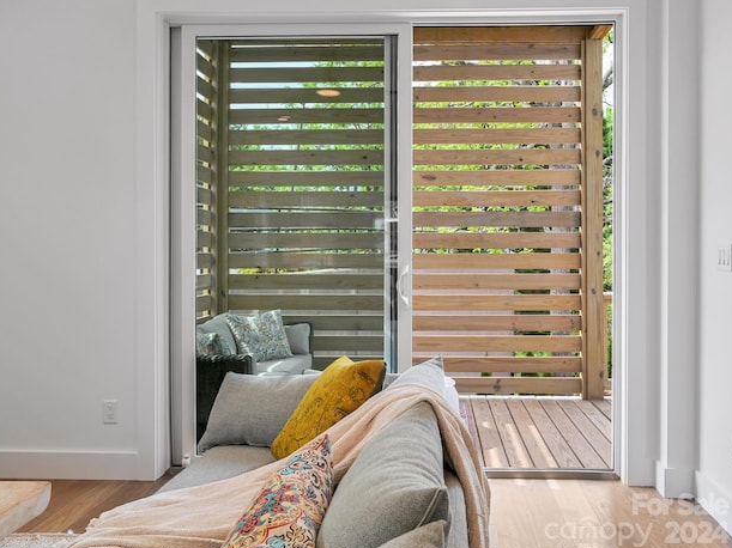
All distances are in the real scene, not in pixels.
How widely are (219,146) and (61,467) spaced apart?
6.05ft

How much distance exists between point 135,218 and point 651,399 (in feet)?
8.94

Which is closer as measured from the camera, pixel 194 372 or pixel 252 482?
pixel 252 482

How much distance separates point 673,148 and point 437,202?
2331mm

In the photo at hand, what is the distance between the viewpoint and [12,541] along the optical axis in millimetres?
2873

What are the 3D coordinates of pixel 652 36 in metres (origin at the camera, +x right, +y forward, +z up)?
(1.39, 3.54, 1.16)

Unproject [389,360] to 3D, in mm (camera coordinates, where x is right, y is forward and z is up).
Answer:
(124, 3767, -449)

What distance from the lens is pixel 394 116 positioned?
3.73 meters

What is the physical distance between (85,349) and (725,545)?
10.1 ft

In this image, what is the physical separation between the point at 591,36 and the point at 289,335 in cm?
334

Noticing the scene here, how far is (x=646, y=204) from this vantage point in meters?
3.55

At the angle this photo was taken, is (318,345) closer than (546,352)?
Yes

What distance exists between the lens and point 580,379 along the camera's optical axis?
5693mm

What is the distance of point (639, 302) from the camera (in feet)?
11.7

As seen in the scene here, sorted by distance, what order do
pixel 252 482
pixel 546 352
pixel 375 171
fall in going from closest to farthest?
pixel 252 482 < pixel 375 171 < pixel 546 352

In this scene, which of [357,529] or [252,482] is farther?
[252,482]

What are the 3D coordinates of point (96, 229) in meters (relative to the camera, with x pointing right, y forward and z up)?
(-1.38, 3.75, 0.23)

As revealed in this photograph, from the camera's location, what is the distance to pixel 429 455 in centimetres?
151

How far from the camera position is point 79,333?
377cm

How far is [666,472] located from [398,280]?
157cm

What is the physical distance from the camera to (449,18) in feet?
12.2

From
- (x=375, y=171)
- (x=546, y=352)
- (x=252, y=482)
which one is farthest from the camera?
(x=546, y=352)

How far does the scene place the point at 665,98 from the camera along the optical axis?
345cm
